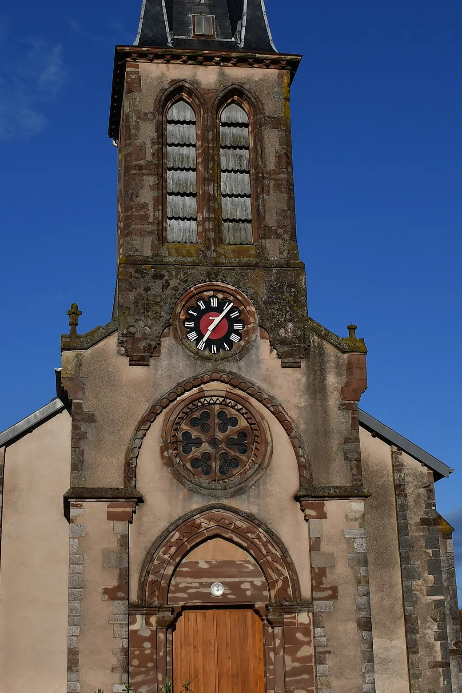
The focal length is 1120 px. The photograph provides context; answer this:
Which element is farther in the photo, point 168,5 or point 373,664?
point 168,5

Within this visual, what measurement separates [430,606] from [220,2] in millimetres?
14298

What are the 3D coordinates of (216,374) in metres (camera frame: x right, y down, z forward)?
(-0.29, 0.55, 22.65)

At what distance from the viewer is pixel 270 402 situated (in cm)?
2256

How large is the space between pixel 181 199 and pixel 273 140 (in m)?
2.54

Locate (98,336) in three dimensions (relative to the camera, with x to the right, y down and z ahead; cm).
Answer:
(-267, -20, 2250)

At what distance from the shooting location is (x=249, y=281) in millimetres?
23450

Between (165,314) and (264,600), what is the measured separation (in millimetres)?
5876

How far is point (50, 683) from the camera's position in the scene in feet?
69.3

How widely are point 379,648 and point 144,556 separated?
16.0 ft

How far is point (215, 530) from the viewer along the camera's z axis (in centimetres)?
2182

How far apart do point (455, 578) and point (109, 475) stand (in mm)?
7087

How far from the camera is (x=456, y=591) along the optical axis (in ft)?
73.9

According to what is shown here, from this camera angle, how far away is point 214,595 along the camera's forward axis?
2161 centimetres

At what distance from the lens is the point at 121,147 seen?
24.8 meters

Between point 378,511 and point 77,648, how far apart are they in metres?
6.54

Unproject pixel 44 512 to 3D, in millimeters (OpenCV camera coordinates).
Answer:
(-3619, 3190, 22060)

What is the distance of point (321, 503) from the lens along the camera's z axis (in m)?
22.0

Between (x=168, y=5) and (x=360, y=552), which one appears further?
(x=168, y=5)

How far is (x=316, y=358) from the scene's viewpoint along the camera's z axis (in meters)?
23.0
